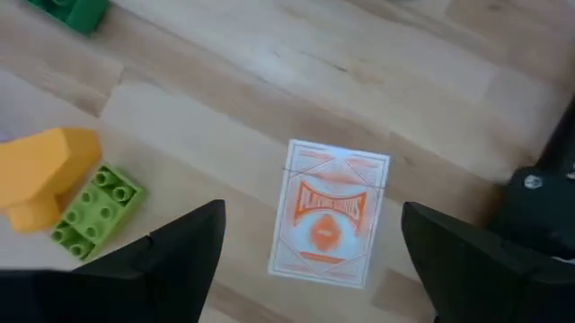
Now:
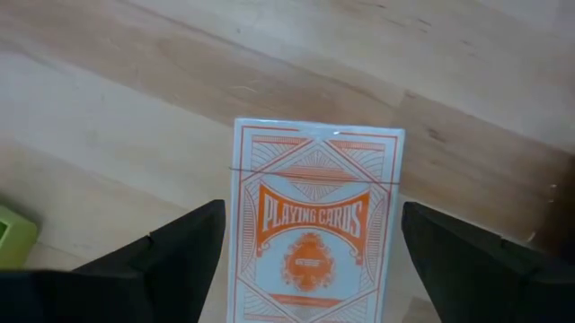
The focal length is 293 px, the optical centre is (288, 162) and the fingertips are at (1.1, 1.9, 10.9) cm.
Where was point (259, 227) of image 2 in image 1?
[297, 207]
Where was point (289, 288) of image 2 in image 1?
[312, 248]
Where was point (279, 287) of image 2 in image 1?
[305, 247]
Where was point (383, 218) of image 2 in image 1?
[373, 209]
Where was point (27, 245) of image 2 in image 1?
[136, 206]
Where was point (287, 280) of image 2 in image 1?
[310, 243]
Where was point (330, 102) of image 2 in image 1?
[344, 134]
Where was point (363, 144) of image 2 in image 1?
[365, 163]
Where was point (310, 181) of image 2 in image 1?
[331, 182]
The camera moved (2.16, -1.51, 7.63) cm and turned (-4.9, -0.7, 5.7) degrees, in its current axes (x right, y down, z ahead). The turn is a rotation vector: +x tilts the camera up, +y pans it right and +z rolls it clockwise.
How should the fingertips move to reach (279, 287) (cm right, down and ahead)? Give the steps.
Match in image 1: (305, 247)
Lens distortion: small
Without the rotation = (305, 247) rotated by (4.9, 0.7, -5.7) degrees = (315, 218)
Disparity in y = 218 - 287 = -69 px
Pixels from centre = 218 - 162 = 56 px
Depth = (focal length * move down - pixels from centre * move ahead) / disparity = (293 * (-1.51) - 56 * 7.63) / (-69) = (-442.43 - 427.28) / (-69) = -869.71 / (-69) = 12.6 cm
Right of the camera = (x - centre x) * depth / focal length = (279 - 288) * 12.6 / 293 = -0.4 cm
Down from the camera = (y - centre y) * depth / focal length = (287 - 162) * 12.6 / 293 = 5.4 cm
Offset = (right, down, depth) - fingertips = (-0.4, 5.4, 12.6) - (1.1, 1.9, 10.9) = (-1.5, 3.5, 1.7) cm
Between the fingers? no
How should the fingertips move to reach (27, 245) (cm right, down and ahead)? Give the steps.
Match in image 1: (136, 206)
Lens distortion: small
Without the rotation = (136, 206) rotated by (4.9, 0.7, -5.7) degrees = (146, 195)
Disparity in x = 146 - 27 = 119 px
Pixels from centre = 146 - 288 = -142 px
Depth = (focal length * move right - pixels from centre * move ahead) / disparity = (293 * 2.16 - (-142) * 7.63) / 119 = (632.88 - (-1083.46)) / 119 = 1716.34 / 119 = 14.4 cm
Right of the camera ~ -13.0 cm
Down from the camera ~ 4.1 cm
Offset = (right, down, depth) - fingertips = (-13.0, 4.1, 14.4) - (1.1, 1.9, 10.9) = (-14.1, 2.2, 3.5) cm
Between the fingers? no
